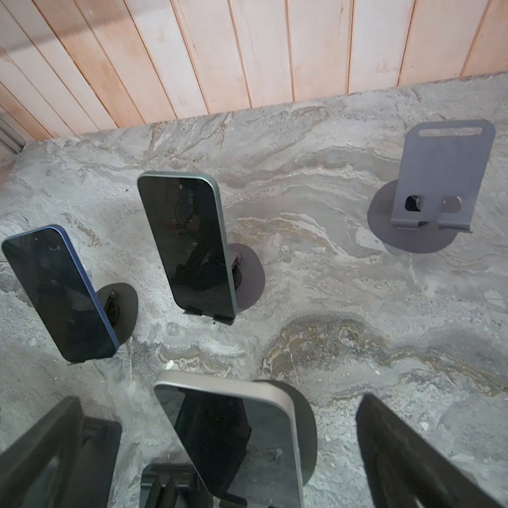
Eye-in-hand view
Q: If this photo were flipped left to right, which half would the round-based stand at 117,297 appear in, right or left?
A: right
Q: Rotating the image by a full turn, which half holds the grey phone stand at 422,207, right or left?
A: right
